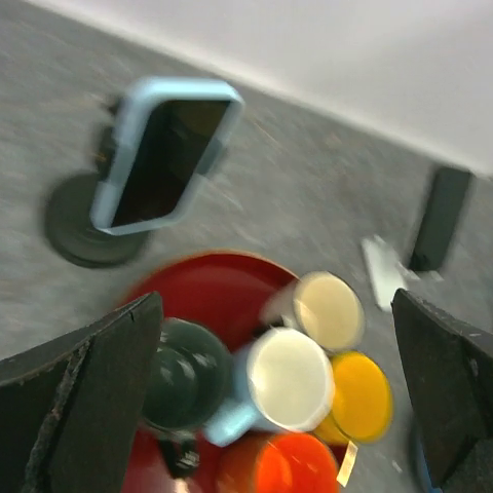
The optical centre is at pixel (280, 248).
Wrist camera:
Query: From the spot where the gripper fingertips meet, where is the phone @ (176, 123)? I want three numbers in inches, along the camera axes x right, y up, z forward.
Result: (-2.7, 4.0, 4.5)
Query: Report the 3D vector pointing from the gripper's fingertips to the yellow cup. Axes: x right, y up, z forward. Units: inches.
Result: (3.3, -6.1, 10.5)
